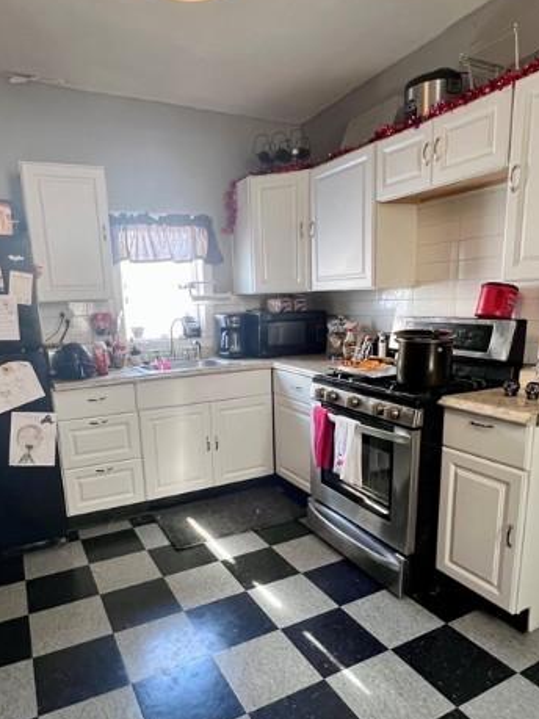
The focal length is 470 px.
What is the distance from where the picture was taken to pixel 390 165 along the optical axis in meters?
2.72

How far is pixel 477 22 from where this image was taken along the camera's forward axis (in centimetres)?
260

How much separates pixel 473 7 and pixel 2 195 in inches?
109

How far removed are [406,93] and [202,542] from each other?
2.63 metres

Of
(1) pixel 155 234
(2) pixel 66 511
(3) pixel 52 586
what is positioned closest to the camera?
(3) pixel 52 586

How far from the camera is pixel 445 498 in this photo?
2.04 metres

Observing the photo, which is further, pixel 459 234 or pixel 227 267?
pixel 227 267

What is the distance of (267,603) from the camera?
203cm

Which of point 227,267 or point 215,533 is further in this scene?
point 227,267

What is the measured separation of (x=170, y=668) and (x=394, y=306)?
7.94ft

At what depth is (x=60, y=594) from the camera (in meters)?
2.11

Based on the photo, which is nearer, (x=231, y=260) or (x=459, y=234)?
(x=459, y=234)

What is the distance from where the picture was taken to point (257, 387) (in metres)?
3.20

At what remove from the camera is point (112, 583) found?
7.19ft

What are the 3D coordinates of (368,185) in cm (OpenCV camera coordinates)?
(55, -97, 285)

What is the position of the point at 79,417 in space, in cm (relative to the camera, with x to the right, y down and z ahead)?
(-110, 34, 264)

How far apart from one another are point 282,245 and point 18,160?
1761mm

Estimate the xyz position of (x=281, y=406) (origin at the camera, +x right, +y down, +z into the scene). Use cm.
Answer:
(7, 34, 319)

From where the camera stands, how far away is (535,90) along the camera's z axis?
203 cm

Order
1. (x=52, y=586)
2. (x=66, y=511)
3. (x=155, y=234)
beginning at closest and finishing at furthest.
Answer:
1. (x=52, y=586)
2. (x=66, y=511)
3. (x=155, y=234)

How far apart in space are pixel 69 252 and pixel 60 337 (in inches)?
22.5

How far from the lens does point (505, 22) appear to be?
2.48m

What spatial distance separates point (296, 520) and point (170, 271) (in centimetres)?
200
